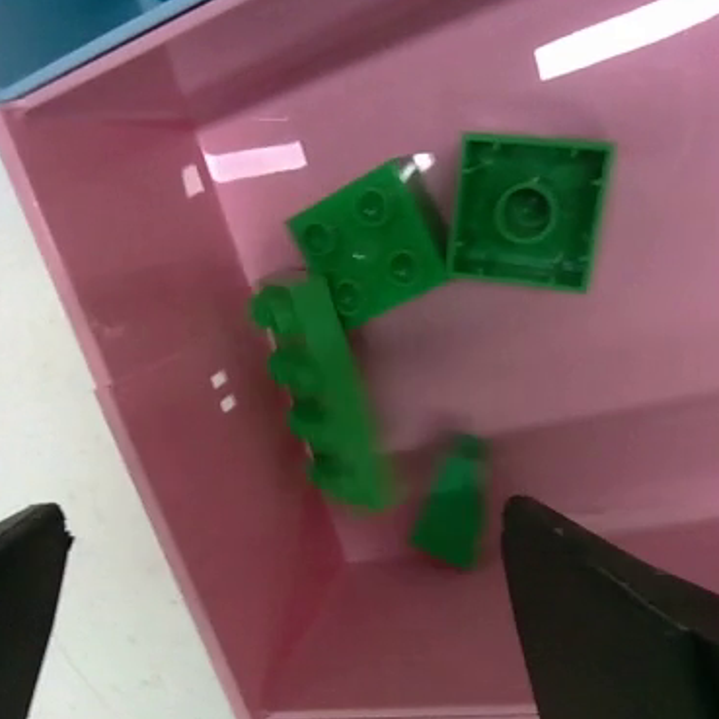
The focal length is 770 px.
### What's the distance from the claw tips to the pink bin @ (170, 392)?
4.8cm

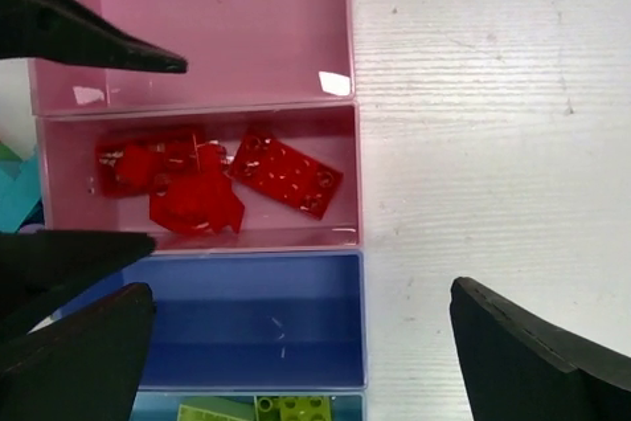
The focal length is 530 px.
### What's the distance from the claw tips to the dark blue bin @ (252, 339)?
20.5cm

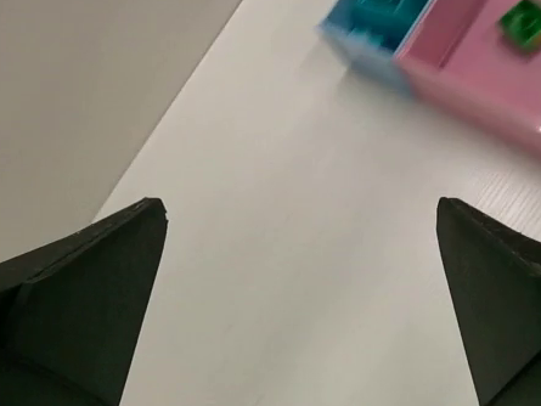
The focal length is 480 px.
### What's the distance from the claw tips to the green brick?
30.6cm

